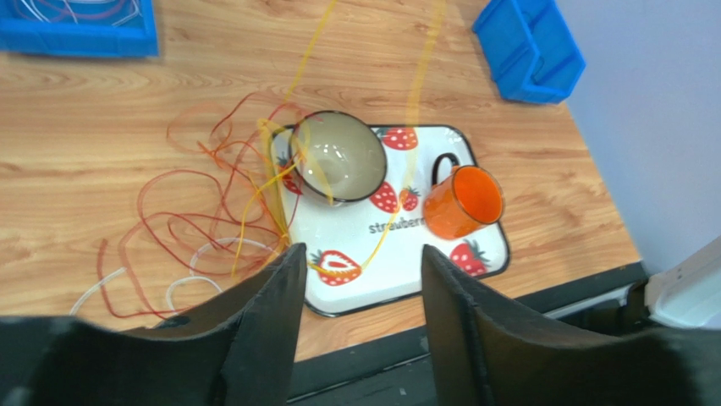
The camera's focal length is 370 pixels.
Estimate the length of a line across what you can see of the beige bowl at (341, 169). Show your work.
True size ≈ 12.7 cm
Opposite edges: (293, 134), (383, 179)
Size in the image = √((383 - 293)² + (179 - 134)²) = 101 px
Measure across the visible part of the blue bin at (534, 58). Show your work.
True size ≈ 18.5 cm
Opposite edges: (490, 68), (568, 30)
Size in the image = √((568 - 490)² + (68 - 30)²) = 87 px
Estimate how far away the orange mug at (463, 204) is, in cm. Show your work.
True size ≈ 10.7 cm
Opposite edges: (455, 238), (473, 165)
Size in the image = √((473 - 455)² + (238 - 165)²) = 75 px
Distance = focal length × true size / size in the image = 370 × 10.7 / 75 = 52.8 cm
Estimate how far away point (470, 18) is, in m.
0.840
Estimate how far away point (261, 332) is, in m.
0.079
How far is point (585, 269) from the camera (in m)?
0.671
